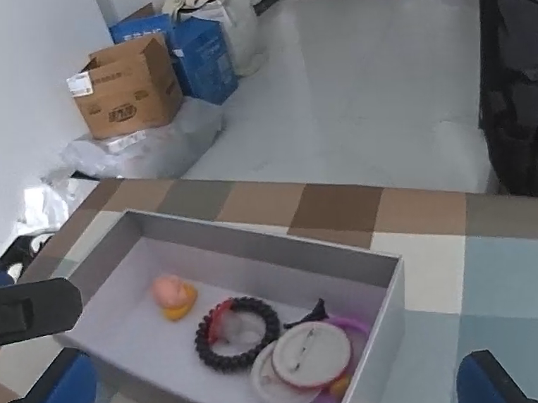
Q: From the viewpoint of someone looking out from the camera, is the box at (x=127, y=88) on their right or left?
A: Left.
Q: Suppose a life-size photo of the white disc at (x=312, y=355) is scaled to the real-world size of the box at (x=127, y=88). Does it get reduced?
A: No.
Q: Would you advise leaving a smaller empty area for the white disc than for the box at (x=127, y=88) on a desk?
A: Yes.
